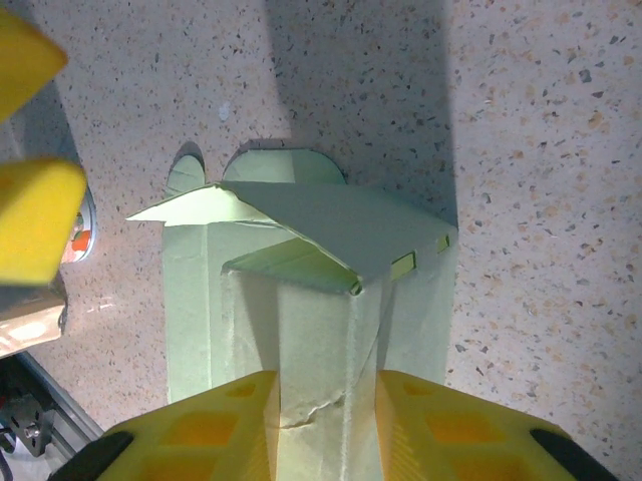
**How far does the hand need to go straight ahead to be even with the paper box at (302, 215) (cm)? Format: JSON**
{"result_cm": 3}

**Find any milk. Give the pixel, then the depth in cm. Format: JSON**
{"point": null, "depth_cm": null}

